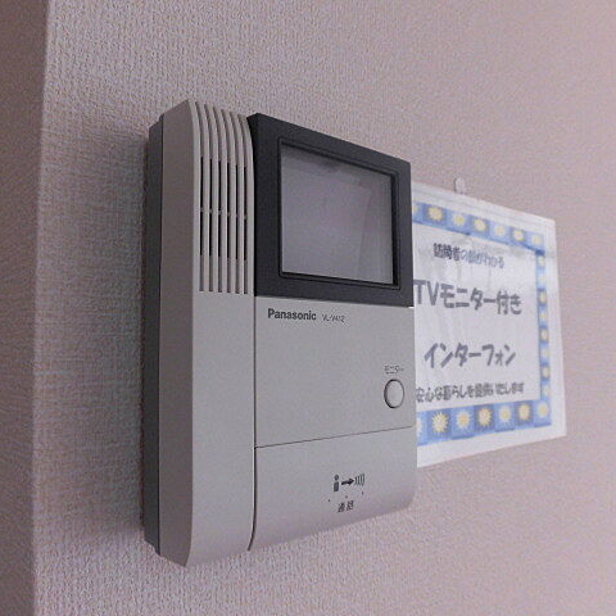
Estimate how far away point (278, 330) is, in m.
0.280
